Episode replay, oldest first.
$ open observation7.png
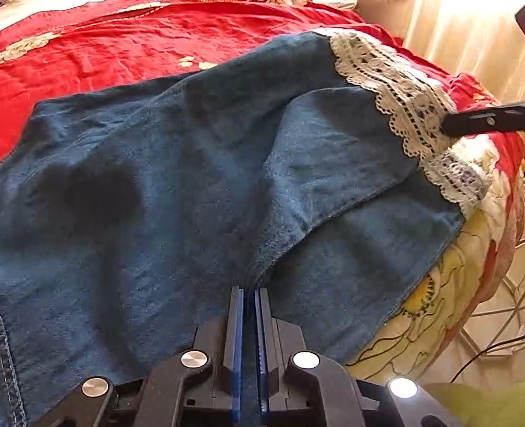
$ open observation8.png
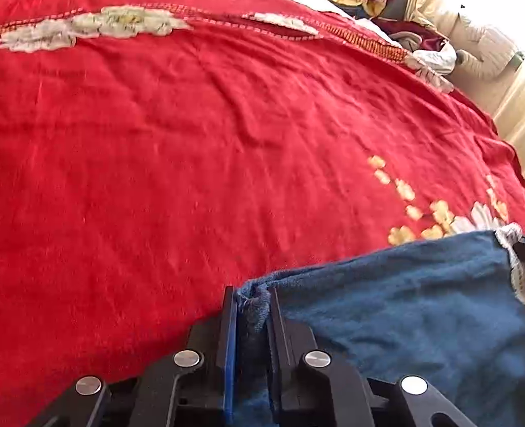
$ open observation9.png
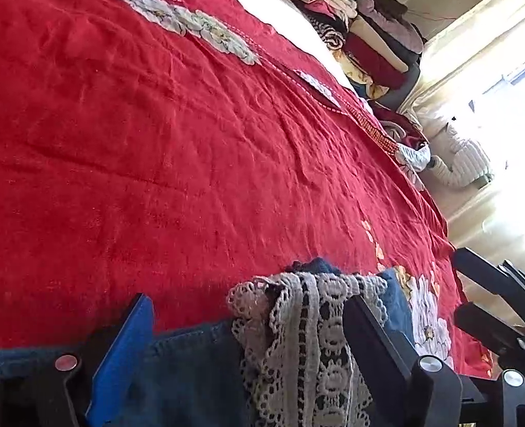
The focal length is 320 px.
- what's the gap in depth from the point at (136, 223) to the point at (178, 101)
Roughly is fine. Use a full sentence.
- The depth of the point at (178, 101) minus the depth of the point at (136, 223) comes out to 0.06 metres.
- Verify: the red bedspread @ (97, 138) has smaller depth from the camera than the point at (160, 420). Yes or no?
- no
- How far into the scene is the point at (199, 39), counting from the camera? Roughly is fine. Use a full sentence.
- The point at (199, 39) has a depth from the camera of 0.29 metres.
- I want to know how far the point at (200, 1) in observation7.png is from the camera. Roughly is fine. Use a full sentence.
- The photo places the point at (200, 1) in observation7.png at a depth of 0.50 metres.
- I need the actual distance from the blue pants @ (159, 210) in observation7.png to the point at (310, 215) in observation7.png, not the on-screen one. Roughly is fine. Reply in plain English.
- Straight-line distance, the blue pants @ (159, 210) in observation7.png to the point at (310, 215) in observation7.png: 0.08 metres.
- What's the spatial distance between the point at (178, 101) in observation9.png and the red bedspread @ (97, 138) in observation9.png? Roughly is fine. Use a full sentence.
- The actual distance between the point at (178, 101) in observation9.png and the red bedspread @ (97, 138) in observation9.png is close to 0.07 metres.
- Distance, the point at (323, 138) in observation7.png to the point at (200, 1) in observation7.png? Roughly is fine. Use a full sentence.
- The actual distance between the point at (323, 138) in observation7.png and the point at (200, 1) in observation7.png is close to 0.50 metres.
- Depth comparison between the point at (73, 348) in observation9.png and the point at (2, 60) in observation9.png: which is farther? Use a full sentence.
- Between the point at (2, 60) in observation9.png and the point at (73, 348) in observation9.png, the one that lies farther from the camera is the point at (2, 60) in observation9.png.
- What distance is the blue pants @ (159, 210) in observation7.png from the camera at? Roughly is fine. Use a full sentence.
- The depth at the blue pants @ (159, 210) in observation7.png is 0.15 metres.
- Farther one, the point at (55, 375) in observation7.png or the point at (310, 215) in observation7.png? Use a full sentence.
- Looking at the point at (55, 375) in observation7.png and the point at (310, 215) in observation7.png, the one further back is the point at (310, 215) in observation7.png.
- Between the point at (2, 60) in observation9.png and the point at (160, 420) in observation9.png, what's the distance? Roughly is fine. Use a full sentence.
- The point at (2, 60) in observation9.png and the point at (160, 420) in observation9.png are 0.19 metres apart.
